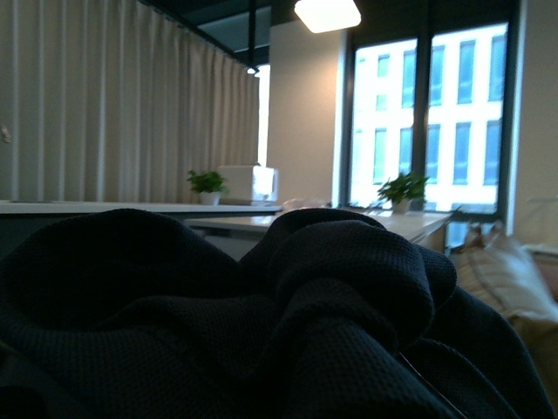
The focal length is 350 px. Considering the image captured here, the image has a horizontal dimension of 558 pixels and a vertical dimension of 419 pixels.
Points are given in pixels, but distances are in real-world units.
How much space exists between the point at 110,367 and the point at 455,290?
0.108 metres

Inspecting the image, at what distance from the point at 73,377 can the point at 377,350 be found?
0.067 m

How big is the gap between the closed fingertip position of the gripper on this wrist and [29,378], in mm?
81

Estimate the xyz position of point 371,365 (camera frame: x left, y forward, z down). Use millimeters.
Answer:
(-18, 66, 29)

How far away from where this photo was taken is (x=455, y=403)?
9.9cm

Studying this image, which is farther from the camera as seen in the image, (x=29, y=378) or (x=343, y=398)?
(x=29, y=378)

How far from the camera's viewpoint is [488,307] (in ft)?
0.403

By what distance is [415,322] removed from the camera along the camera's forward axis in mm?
78

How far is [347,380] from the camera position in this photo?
0.061 metres

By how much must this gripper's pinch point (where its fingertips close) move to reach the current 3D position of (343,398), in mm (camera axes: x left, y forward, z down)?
(-3, -43, 8)

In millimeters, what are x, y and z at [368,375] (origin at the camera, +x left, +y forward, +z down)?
(-17, 64, 30)

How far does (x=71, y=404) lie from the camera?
0.286ft

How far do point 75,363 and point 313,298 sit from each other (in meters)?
0.057

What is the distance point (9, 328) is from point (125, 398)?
0.039 m

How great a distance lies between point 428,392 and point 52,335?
8.6 cm

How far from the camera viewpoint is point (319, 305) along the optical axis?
0.075 metres

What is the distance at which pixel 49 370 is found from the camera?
3.11 inches

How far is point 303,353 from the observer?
0.224 feet

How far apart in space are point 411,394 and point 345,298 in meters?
0.022

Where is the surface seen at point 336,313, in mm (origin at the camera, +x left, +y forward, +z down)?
(-12, 74, 21)

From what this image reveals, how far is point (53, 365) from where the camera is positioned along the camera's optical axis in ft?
0.261
